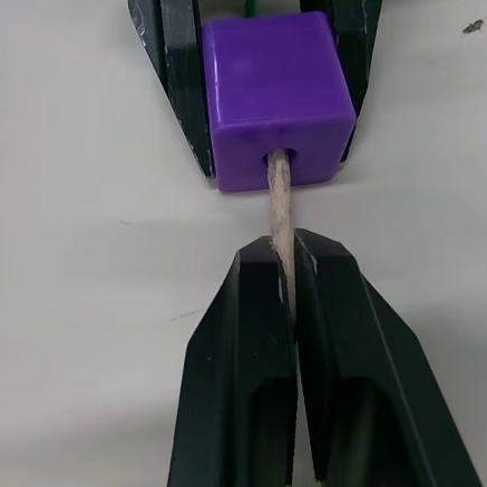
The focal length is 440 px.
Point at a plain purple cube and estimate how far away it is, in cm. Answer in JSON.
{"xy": [278, 91], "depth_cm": 9.2}
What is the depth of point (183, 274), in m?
0.099
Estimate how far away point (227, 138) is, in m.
0.089
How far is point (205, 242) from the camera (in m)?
0.101
